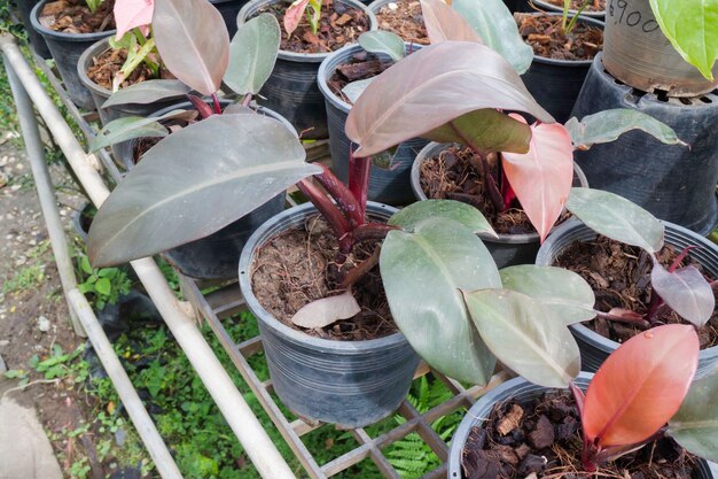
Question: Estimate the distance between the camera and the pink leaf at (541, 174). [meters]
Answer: Around 1.032 m

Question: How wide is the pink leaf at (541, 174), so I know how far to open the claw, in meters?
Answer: Around 0.072 m

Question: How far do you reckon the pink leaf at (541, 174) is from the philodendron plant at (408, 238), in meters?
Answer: Around 0.165 m

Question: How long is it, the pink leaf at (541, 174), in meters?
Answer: Around 0.123 m

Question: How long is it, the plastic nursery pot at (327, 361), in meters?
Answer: Around 0.247 m

